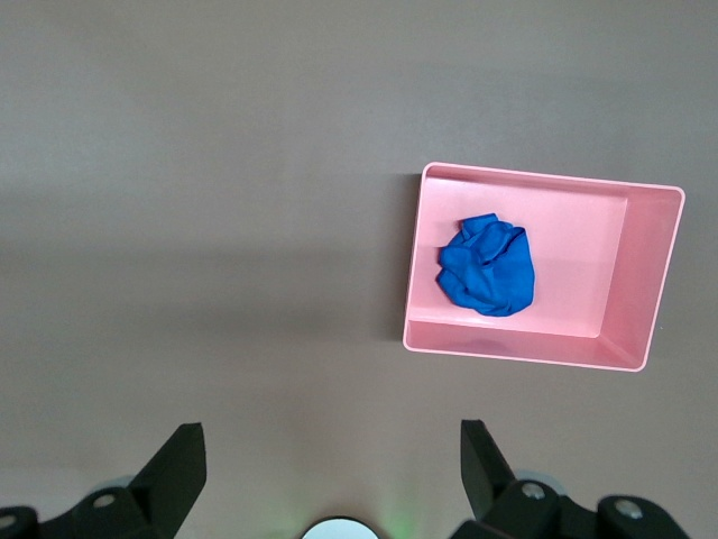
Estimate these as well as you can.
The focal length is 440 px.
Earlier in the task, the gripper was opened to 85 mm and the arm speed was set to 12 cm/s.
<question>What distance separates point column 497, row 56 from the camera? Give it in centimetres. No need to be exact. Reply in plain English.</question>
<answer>From the look of it, point column 497, row 56 is 59 cm from the camera.</answer>
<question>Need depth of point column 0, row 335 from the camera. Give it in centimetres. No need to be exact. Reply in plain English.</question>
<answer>Point column 0, row 335 is at a depth of 69 cm.</answer>
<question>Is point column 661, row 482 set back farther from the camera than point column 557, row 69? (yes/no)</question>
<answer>Yes</answer>
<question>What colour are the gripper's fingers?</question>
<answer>The gripper's fingers are black.</answer>
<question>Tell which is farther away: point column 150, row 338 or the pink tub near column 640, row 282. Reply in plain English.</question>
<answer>Ranking point column 150, row 338 and the pink tub near column 640, row 282 by depth, the farther comes out as point column 150, row 338.</answer>
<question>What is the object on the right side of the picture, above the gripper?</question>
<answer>It is a pink rectangular tub with a crumpled blue cloth in it.</answer>
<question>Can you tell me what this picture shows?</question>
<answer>It shows a crumpled blue cloth inside a pink rectangular tub on a plain grey surface, with black gripper fingers at the bottom edge.</answer>
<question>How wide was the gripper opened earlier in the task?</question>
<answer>85 mm</answer>
